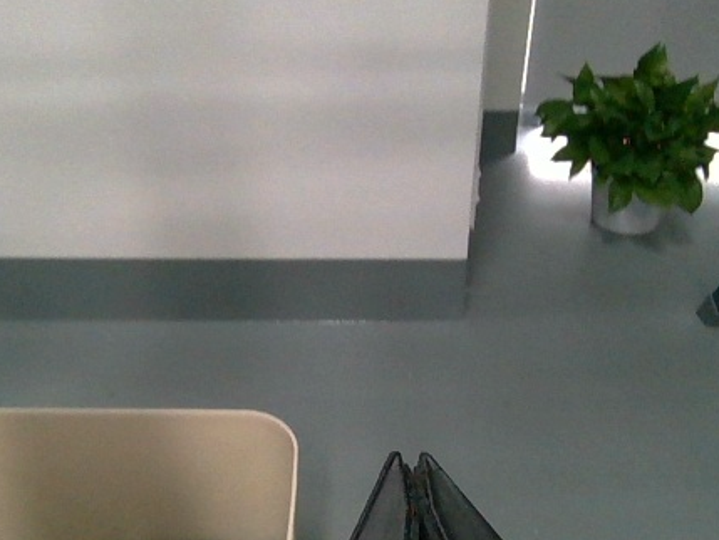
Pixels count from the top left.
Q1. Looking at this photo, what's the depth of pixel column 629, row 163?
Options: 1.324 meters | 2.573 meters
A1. 1.324 meters

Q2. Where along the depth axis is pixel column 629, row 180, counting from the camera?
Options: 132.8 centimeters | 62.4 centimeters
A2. 132.8 centimeters

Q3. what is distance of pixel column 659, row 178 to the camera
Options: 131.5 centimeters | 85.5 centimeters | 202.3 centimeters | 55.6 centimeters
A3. 131.5 centimeters

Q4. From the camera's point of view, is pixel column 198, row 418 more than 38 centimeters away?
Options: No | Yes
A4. Yes

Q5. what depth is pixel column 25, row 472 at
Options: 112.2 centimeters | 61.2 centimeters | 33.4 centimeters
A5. 61.2 centimeters

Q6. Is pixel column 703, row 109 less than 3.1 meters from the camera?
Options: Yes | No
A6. Yes

